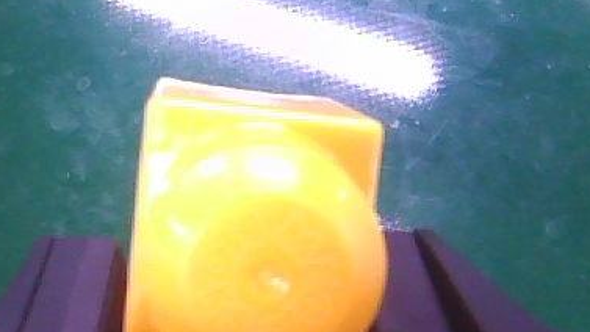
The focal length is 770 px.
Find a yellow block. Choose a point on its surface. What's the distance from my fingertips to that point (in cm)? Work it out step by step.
Where the fingertips would meet: at (234, 277), depth ≈ 12.0 cm
Yellow block: at (259, 262), depth ≈ 8.6 cm
Ahead = object depth - fingertip depth = 8.6 - 12.0 = -3.4 cm
Right of the fingertips ≈ 0.3 cm
Down from the fingertips ≈ -1.0 cm
Distance = √(ahead² + right² + down²) = √((-3.4)² + 0.3² + (-1.0)²) = 3.6 cm
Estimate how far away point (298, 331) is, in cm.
8.7
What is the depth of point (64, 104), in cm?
39.9
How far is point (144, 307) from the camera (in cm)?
9.4
